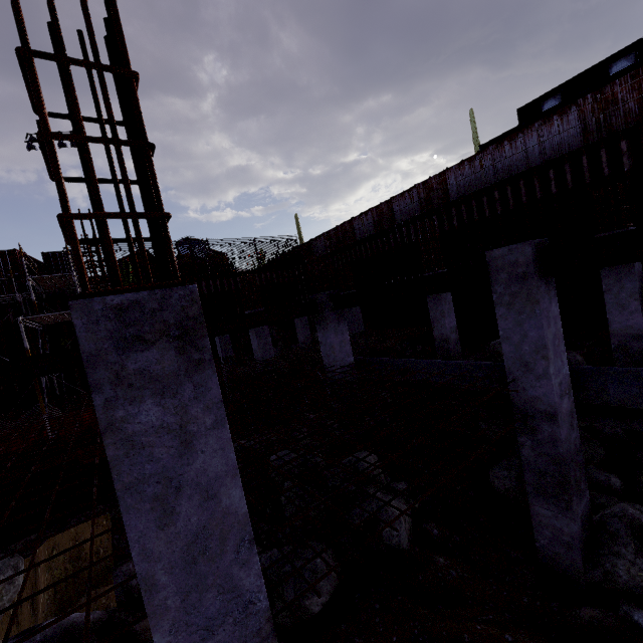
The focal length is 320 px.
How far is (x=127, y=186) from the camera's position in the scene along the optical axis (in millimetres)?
1776

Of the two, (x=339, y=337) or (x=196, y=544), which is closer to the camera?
(x=196, y=544)

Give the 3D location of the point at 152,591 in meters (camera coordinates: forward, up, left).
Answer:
(1.66, -1.39, 0.87)

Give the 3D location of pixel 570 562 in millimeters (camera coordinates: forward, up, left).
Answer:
(4750, -3555, -3674)

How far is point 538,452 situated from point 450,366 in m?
3.51

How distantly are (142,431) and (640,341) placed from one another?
10018 mm

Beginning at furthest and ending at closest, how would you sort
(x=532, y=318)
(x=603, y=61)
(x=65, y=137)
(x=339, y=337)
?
1. (x=603, y=61)
2. (x=339, y=337)
3. (x=532, y=318)
4. (x=65, y=137)

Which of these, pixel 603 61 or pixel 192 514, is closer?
pixel 192 514

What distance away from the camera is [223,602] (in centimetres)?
185

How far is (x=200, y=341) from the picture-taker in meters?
1.88

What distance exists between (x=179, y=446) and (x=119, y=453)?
28 cm

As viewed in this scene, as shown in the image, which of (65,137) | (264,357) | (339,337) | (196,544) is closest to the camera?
(65,137)

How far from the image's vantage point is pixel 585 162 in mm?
11055

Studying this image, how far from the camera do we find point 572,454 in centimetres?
466

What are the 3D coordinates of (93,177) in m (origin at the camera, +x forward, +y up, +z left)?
(1.69, 0.76, 1.20)

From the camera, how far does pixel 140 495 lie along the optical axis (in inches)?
65.3

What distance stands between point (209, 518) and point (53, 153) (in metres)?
2.10

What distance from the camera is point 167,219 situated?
190 cm

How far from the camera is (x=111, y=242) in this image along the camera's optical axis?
1.72 meters

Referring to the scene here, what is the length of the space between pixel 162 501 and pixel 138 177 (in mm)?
2052

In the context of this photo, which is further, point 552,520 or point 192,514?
point 552,520

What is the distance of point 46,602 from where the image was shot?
5.01 meters

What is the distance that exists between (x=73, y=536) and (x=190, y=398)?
8.00 m
